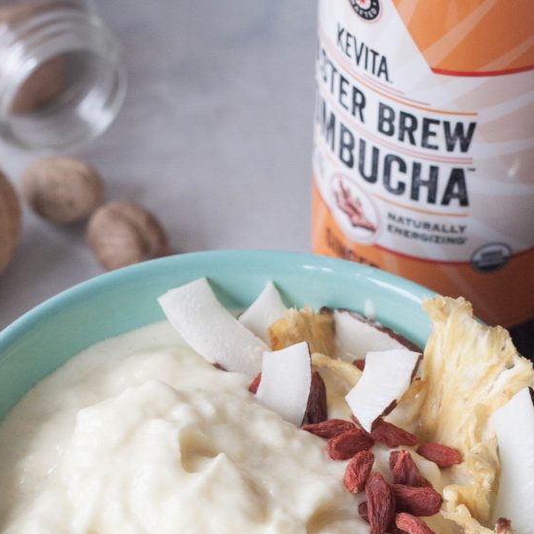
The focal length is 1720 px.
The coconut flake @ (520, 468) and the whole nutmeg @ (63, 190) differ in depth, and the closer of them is the coconut flake.
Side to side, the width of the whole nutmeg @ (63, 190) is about 1.9 cm.
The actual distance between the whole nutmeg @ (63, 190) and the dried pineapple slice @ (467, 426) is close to 17.8 cm.
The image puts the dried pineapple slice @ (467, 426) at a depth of 38.2 cm.
